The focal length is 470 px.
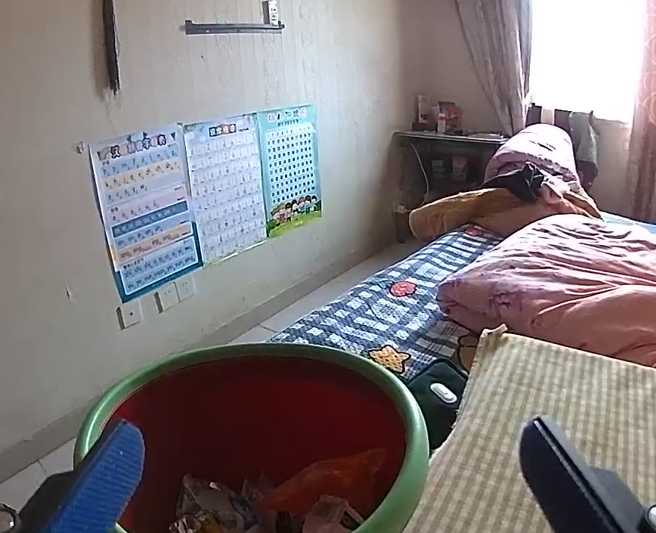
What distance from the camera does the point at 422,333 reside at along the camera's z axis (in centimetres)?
112.7

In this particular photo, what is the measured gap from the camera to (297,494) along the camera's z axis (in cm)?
34.0

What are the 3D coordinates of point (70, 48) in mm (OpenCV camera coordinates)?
(-828, -715, 1219)

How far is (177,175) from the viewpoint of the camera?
168.9 cm

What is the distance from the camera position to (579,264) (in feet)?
3.553

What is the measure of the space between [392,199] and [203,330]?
5.116ft

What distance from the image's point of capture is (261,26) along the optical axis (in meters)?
1.835

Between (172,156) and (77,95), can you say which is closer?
(77,95)

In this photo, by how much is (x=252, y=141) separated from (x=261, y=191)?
0.766ft

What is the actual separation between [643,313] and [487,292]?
384mm

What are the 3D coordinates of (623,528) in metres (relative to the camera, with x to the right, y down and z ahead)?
(0.054, 0.047, 0.062)

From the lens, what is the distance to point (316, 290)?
2.483 metres

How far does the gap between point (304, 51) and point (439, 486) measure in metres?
2.154

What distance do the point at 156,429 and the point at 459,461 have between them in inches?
10.07

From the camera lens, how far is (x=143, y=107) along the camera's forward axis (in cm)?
150.0

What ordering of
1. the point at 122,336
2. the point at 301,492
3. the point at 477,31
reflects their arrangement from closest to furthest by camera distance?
1. the point at 301,492
2. the point at 122,336
3. the point at 477,31

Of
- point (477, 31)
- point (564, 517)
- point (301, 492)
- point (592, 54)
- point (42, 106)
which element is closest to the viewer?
point (564, 517)

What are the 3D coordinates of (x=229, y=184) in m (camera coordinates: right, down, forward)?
(-0.412, -0.344, 1.906)

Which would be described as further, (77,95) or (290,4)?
(290,4)

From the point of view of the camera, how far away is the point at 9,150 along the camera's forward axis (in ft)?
3.765

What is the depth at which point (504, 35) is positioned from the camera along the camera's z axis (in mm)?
2485

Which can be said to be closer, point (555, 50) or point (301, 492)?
point (301, 492)

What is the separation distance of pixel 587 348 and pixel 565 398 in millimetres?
597
